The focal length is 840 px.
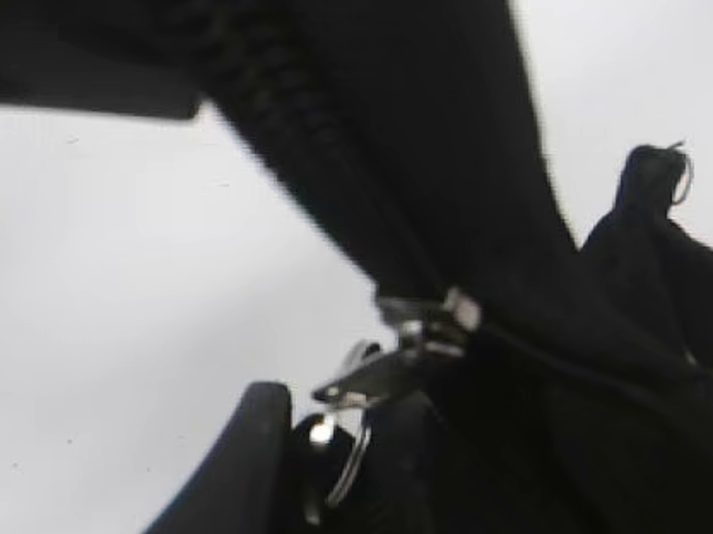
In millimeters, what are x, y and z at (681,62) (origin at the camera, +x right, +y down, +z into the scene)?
(143, -90, 376)

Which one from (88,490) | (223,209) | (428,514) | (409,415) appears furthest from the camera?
(223,209)

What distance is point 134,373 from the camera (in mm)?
325

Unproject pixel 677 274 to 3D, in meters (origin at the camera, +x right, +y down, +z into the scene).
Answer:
(0.051, 0.001, 0.135)

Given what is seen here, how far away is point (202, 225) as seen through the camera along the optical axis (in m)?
0.357

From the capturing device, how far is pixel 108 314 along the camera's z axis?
0.339 metres

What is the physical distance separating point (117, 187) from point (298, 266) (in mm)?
93

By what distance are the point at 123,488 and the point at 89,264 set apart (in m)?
0.098

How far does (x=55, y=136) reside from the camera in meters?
0.386

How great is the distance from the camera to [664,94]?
367 mm

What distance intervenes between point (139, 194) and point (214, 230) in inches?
1.60

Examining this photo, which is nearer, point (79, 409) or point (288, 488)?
point (288, 488)

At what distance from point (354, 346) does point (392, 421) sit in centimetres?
21.9

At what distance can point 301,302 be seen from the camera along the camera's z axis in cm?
33.4

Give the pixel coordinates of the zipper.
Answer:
[252, 72]

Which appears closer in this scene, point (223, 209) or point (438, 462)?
point (438, 462)

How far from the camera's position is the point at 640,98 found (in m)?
0.366

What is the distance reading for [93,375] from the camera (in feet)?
1.070
